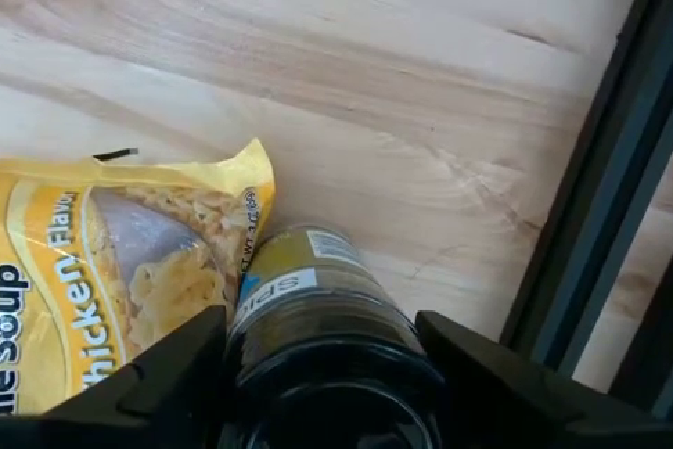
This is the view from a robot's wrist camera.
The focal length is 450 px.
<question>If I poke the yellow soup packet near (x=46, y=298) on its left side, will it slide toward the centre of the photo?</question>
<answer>Yes</answer>
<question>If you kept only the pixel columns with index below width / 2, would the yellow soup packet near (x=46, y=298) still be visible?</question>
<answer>Yes</answer>
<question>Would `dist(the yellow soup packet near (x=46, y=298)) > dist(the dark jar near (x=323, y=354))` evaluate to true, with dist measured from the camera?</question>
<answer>Yes</answer>
